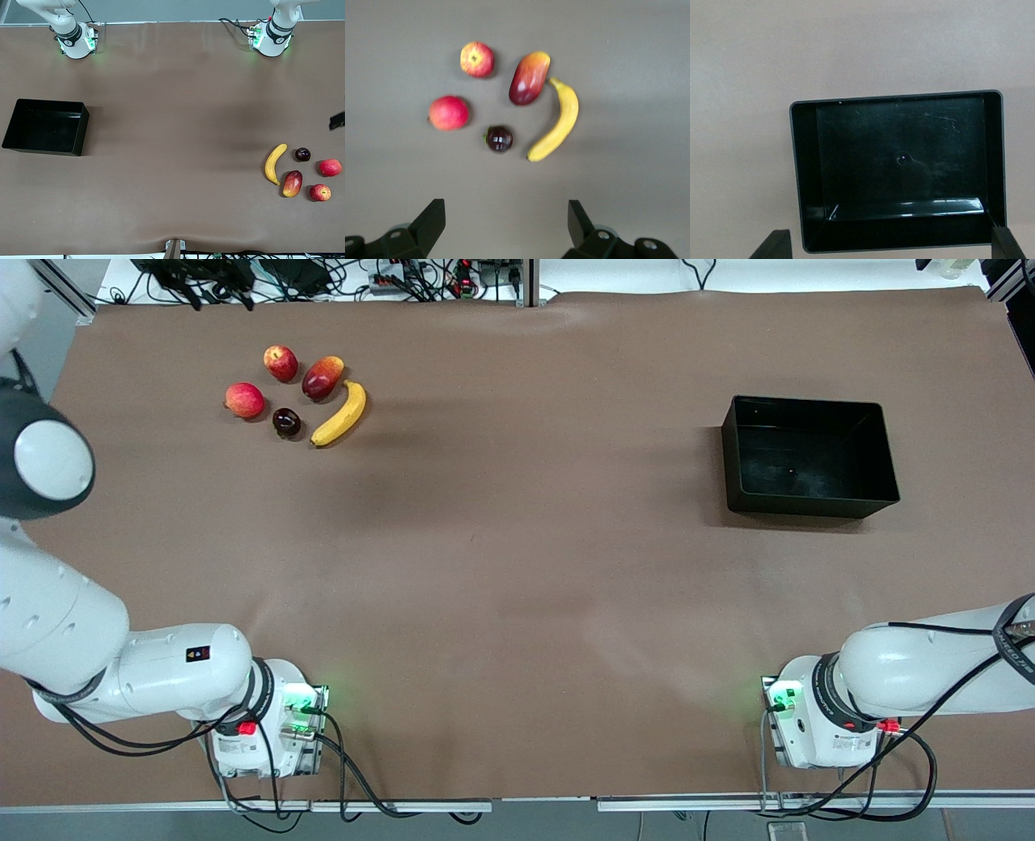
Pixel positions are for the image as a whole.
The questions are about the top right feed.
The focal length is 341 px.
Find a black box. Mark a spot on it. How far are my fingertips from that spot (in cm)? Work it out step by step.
Where the fingertips would meet: pixel (892, 233), depth ≈ 16.4 cm
Black box: pixel (894, 231), depth ≈ 56.1 cm
Ahead = object depth − fingertip depth = 56.1 − 16.4 = 39.7 cm
Right of the fingertips ≈ -2.1 cm
Down from the fingertips ≈ 14.1 cm
Straight-line distance = √(ahead² + right² + down²) = √(39.7² + (-2.1)² + 14.1²) = 42.2 cm
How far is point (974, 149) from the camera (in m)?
0.611
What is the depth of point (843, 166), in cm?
62.0
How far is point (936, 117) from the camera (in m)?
0.606
